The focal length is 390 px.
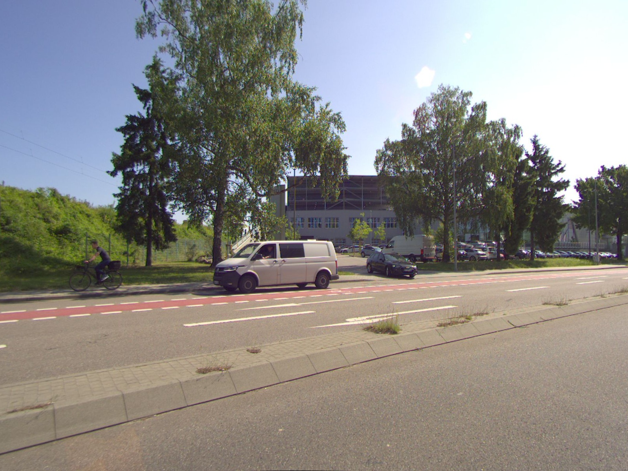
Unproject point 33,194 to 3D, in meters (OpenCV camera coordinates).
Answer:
(-23.35, -3.30, 31.46)

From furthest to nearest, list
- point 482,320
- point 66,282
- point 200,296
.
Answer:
point 66,282
point 200,296
point 482,320

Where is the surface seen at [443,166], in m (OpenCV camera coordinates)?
(11.28, -5.79, 34.18)

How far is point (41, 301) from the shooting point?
1123 cm

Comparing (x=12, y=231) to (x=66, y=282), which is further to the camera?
(x=12, y=231)

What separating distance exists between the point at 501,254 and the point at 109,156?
41460 millimetres

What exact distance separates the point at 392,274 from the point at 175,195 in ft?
44.7

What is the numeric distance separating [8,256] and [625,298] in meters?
25.8

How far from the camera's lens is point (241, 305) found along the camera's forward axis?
9886 mm

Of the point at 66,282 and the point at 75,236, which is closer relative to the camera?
the point at 66,282

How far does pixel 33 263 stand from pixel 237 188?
11.4m

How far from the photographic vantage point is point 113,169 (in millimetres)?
26291

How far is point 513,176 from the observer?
119 feet

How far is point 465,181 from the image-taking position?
1231 inches

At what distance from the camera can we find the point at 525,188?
37346mm

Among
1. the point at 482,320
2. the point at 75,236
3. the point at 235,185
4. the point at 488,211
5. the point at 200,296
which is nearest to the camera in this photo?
the point at 482,320

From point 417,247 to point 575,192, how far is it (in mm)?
42843

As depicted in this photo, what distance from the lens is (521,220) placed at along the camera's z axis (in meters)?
37.4

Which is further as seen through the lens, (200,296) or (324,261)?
(324,261)

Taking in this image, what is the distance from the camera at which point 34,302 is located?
10976 mm

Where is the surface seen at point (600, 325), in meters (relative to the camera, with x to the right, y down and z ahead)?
(5.21, 1.58, 7.21)

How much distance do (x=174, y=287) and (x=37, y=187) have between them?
82.3ft

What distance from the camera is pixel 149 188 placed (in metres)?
25.8
